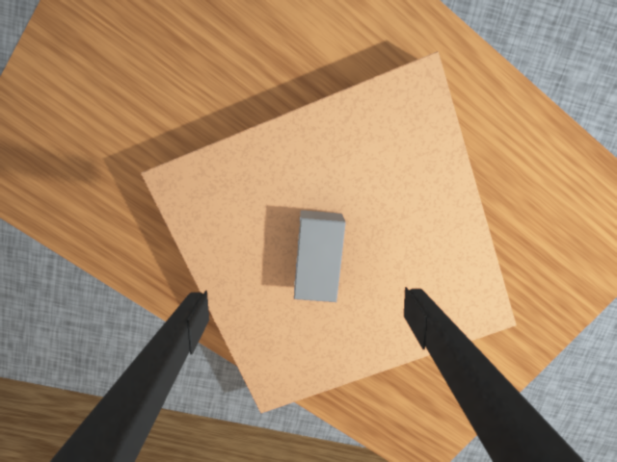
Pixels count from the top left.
The 3D distance between the box at (391, 243) and the block at (319, 256) comes to 6.4 cm.
The z-distance from the camera to the box at (391, 243) is 30.6 cm.
Point (389, 304) and point (603, 114) are 23.5 cm apart.
The scene depth at the block at (319, 256) is 27.8 cm.
The range from the camera to point (300, 40) is 30.8 cm.
Along the camera's viewing axis, point (603, 114) is 32.6 cm out.
The camera is separated from point (51, 232) by 34.5 cm.
In the real scene, point (249, 436) and point (425, 140) are separated by 70.8 cm, point to point.
